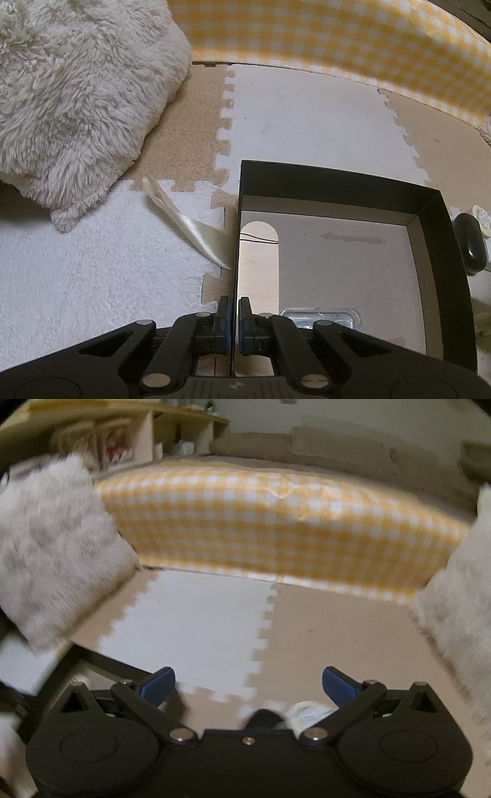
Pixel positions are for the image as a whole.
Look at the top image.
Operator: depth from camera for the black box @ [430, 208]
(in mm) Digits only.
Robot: 222
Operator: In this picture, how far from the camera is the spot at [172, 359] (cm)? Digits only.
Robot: 6.2
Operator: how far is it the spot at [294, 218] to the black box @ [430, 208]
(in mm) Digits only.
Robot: 143
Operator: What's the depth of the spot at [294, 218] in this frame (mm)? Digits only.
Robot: 252
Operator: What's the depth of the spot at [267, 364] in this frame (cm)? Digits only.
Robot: 16.0
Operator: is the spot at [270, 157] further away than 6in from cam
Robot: Yes
